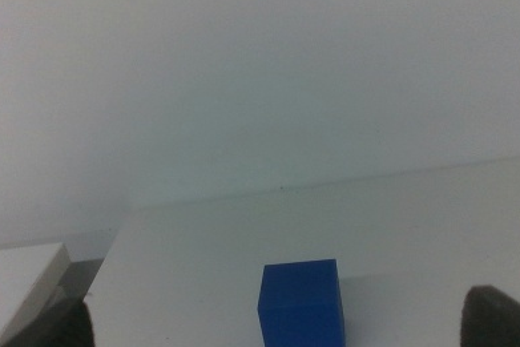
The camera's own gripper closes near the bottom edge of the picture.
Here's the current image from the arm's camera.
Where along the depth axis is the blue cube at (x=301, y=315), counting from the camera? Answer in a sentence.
Measured from the camera, the blue cube at (x=301, y=315) is 37.2 centimeters away.
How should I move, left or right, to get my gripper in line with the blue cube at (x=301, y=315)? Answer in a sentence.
Measured against the claw, the blue cube at (x=301, y=315) lies right.
